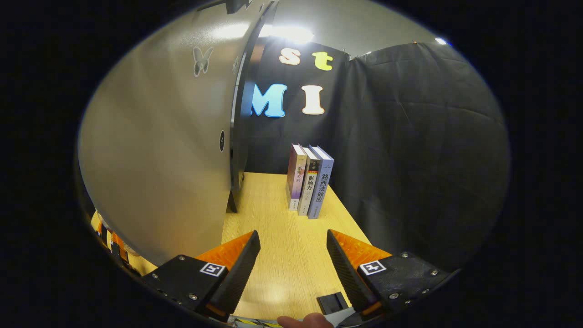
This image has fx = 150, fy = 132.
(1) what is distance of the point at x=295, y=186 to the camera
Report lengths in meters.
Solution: roughly 0.485 meters
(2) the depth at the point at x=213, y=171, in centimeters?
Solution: roughly 23.8 centimeters
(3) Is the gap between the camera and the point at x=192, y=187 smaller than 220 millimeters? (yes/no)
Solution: yes
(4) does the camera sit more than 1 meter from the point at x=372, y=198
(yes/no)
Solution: no
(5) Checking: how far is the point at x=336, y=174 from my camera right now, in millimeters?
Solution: roughly 965 millimeters
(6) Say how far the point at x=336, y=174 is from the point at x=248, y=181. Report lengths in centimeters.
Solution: roughly 58.6 centimeters
